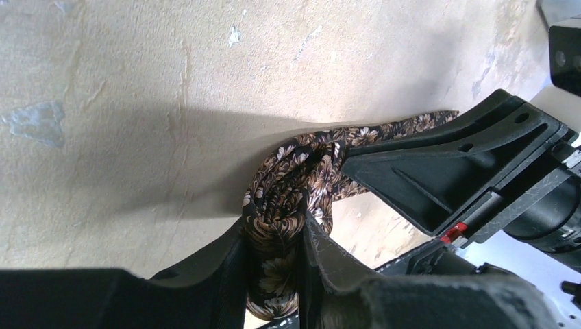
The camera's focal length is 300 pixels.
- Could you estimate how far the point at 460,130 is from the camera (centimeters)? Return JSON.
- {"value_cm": 20.2}
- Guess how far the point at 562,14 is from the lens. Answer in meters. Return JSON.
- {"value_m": 0.373}
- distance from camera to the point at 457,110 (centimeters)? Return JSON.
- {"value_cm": 34.1}
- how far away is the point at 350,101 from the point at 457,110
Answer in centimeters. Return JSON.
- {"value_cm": 19.7}
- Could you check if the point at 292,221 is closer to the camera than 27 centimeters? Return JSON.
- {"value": true}
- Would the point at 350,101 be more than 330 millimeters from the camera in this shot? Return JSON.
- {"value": false}
